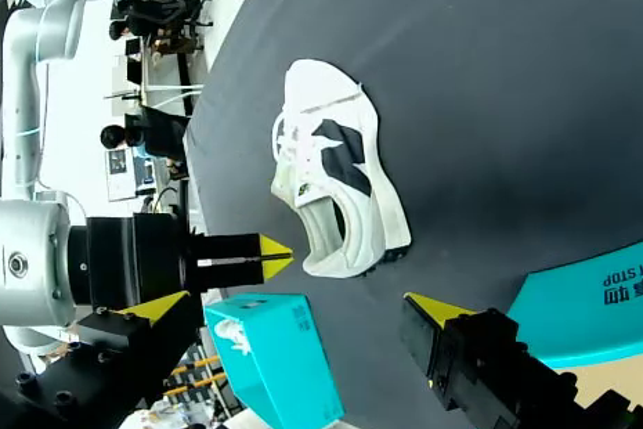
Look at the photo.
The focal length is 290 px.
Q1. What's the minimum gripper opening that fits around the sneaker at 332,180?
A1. 4.9 inches, roughly.

